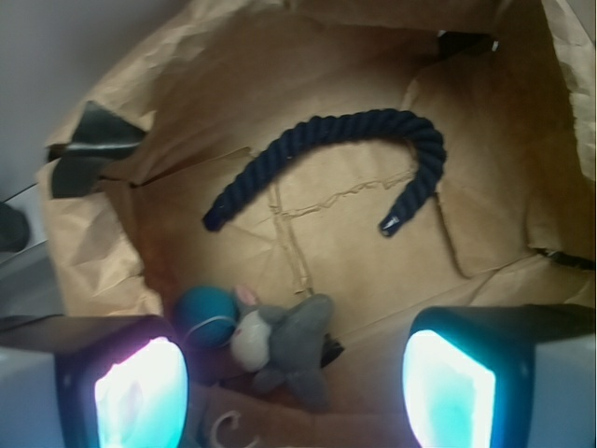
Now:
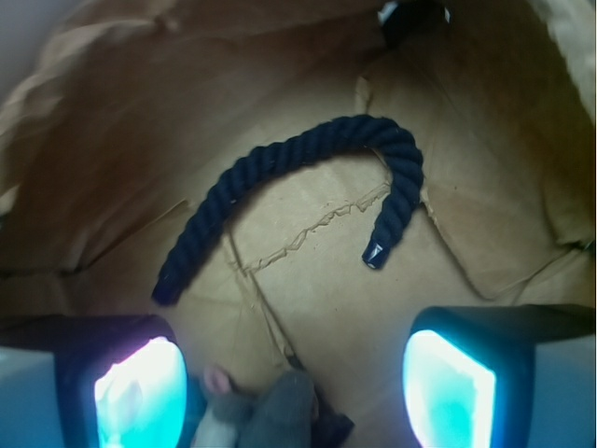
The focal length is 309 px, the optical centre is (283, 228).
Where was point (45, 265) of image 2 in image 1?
[122, 177]
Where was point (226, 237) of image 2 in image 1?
[273, 185]
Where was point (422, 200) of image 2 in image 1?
[436, 190]
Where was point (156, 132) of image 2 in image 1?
[236, 83]
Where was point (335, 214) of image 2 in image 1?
[364, 186]
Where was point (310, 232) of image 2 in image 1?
[341, 196]
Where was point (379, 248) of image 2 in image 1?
[394, 221]
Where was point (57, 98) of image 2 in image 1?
[200, 48]
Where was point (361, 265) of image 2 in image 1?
[376, 231]
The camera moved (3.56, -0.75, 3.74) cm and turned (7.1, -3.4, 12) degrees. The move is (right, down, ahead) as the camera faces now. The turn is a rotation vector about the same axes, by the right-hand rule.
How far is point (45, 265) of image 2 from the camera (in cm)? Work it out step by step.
Match in image 1: (122, 177)
Lens distortion: too large to triangulate
Estimated depth ≈ 15.1 cm
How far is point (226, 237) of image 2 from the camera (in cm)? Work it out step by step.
Match in image 1: (273, 185)
Lens distortion: small
Corrected for the turn = (273, 185) rotated by (-7.1, 3.4, -12) degrees = (287, 224)
Parallax in x = 287 - 226 = 61 px
Pixels from centre = 287 - 283 = 4 px
Depth = (focal length × move right - pixels from centre × move ahead) / parallax = (309 × 3.56 - 4 × 3.74) / 61 = (1100.04 - 14.96) / 61 = 1085.08 / 61 = 17.8 cm
